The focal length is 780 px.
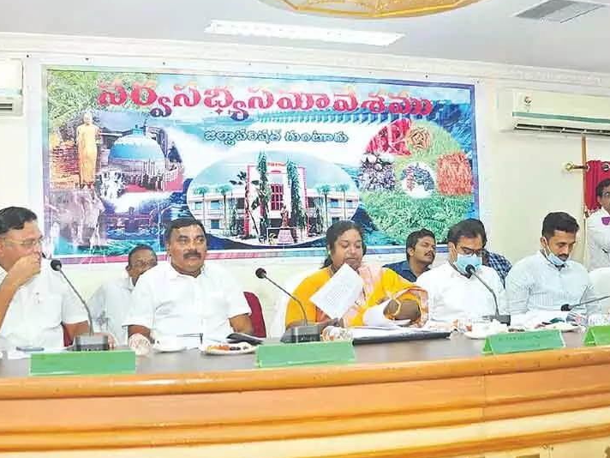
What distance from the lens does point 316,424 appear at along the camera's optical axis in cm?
207

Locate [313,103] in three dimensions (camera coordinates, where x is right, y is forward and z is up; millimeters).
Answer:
(60, 5907, 951)

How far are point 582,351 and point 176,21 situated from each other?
3.47 m

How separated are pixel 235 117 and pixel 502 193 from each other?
2.40m

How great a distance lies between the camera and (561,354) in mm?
2353

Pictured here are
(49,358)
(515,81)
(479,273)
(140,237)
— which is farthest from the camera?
(515,81)

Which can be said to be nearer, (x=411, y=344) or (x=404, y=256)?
(x=411, y=344)

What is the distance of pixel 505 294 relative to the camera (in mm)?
4627

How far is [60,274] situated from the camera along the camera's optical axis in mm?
3339

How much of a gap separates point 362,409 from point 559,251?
2546 mm

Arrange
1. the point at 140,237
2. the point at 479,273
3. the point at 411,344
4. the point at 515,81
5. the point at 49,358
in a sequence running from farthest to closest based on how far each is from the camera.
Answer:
the point at 515,81, the point at 140,237, the point at 479,273, the point at 411,344, the point at 49,358

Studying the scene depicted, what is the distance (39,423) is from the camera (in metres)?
1.95

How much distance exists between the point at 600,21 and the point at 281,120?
90.2 inches

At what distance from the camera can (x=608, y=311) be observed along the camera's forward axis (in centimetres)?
353

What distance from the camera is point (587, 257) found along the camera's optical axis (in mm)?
6951

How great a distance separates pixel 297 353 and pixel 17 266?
1.60 m

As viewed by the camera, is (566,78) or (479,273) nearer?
(479,273)

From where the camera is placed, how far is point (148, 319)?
3.70 m

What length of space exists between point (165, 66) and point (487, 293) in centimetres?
271

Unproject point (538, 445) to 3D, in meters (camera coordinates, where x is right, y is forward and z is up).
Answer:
(0.68, 2.31, -0.63)

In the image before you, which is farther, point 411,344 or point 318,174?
point 318,174

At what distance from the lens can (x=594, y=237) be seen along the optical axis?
679 cm

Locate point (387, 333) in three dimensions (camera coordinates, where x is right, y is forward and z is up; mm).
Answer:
(317, 3031, -401)
